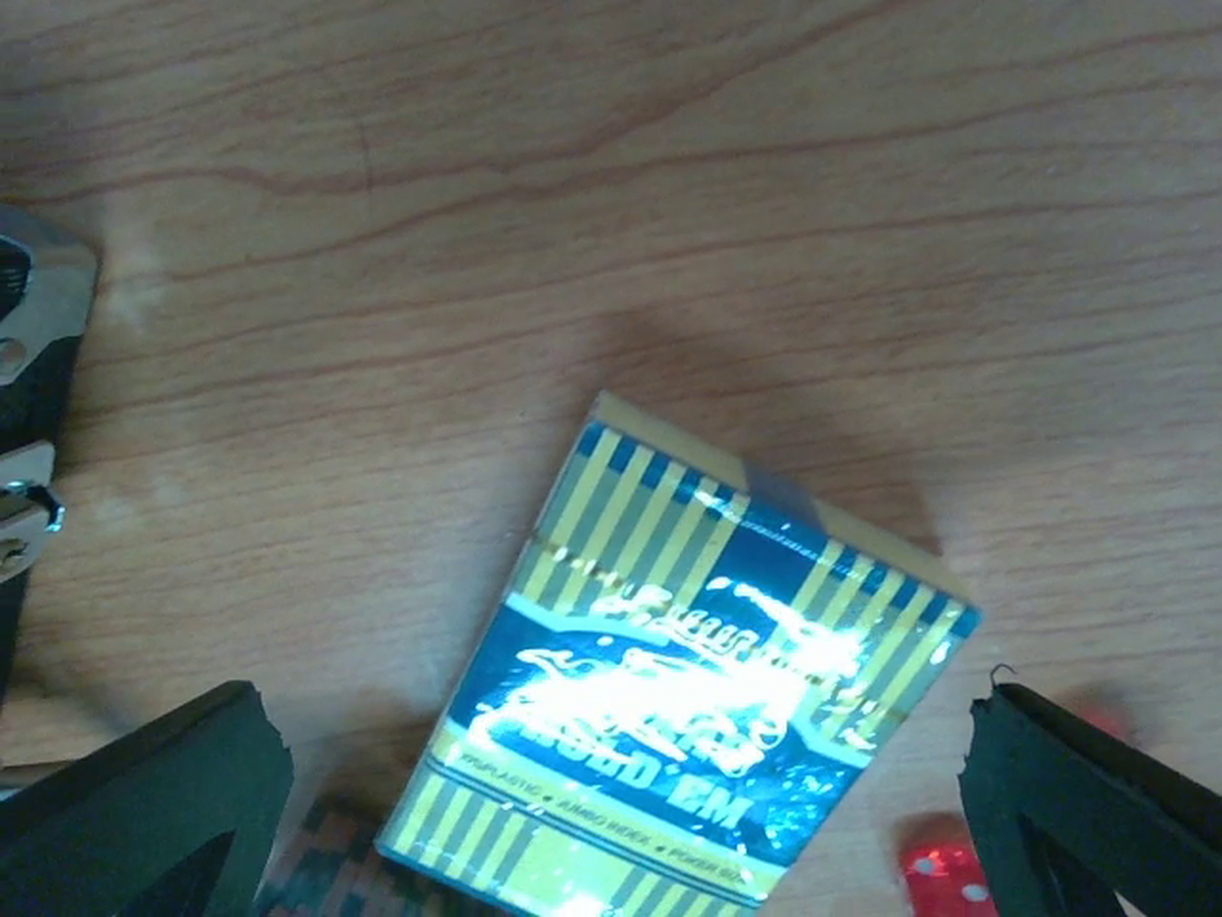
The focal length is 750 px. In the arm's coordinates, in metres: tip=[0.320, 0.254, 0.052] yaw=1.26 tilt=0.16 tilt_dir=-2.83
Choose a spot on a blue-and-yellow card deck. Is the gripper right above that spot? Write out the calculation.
Blue-and-yellow card deck: at (711, 644)
Spot straight below the gripper: (632, 640)
Error right in the image ≈ 0.011 m
Error up in the image ≈ 0.001 m
Image right, in the arm's axes = (cos(yaw), sin(yaw)) = (cos(1.26), sin(1.26)) = (0.306, 0.952)
Image up, in the arm's axes = (-sin(yaw), cos(yaw)) = (-0.952, 0.306)
Move = error right × image right + error up × image up = 0.011 × (0.306, 0.952) + 0.001 × (-0.952, 0.306) = (0.002, 0.011) m
Goal = tip + move = (0.320, 0.254) + (0.002, 0.011) = (0.322, 0.265) m
Distance to move = √(0.002² + 0.011²) = 0.011 m
Lined up (within 0.02 m)? 0.011 < 0.02, so yes
